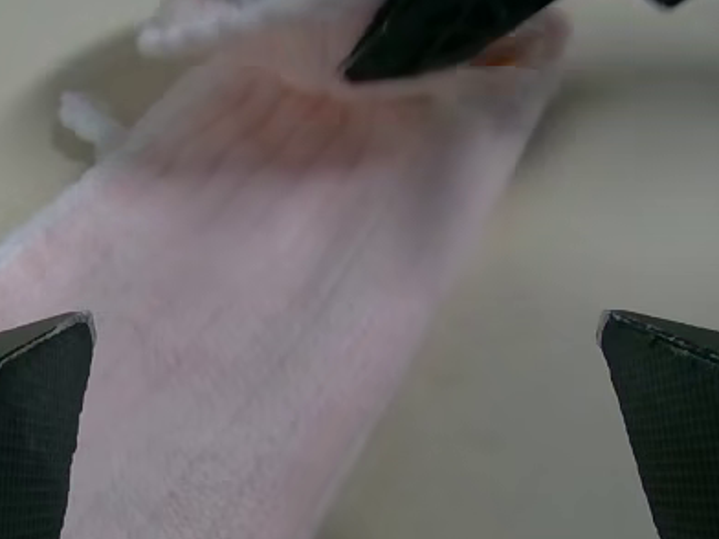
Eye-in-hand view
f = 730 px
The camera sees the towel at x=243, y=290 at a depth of 17.8 cm.
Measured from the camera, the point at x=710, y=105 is 21.7 cm away.
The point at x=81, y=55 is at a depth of 27.2 cm.
